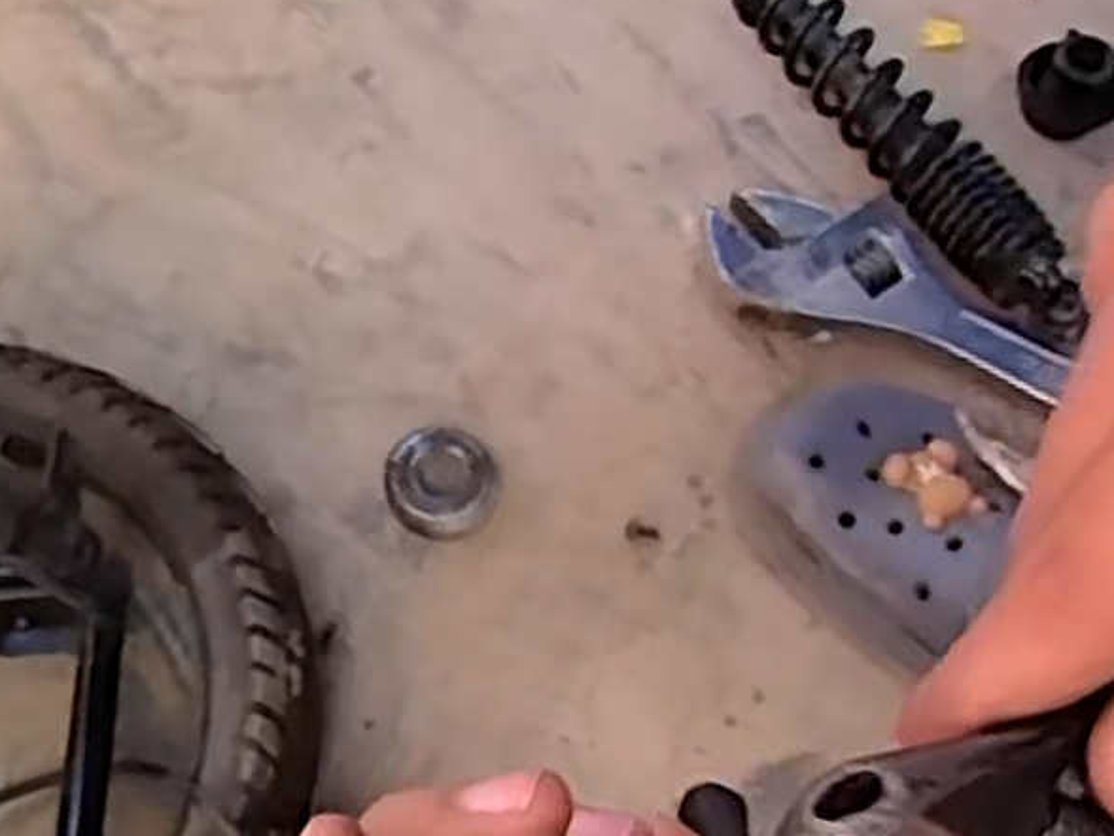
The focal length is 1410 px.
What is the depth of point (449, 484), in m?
0.67
